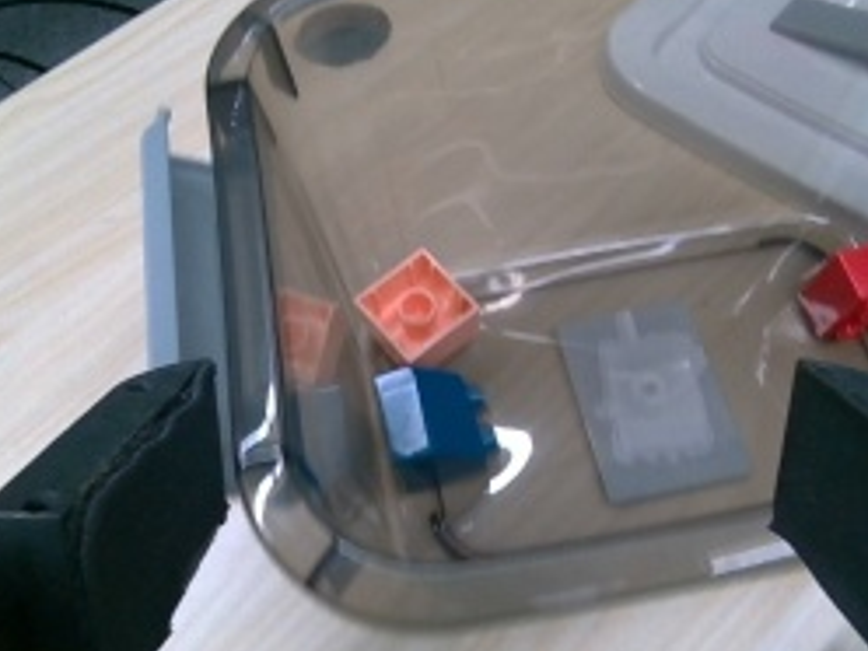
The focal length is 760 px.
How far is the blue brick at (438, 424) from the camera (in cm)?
24.9
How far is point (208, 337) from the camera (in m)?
0.15
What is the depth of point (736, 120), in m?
0.32
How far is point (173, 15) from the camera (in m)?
0.38
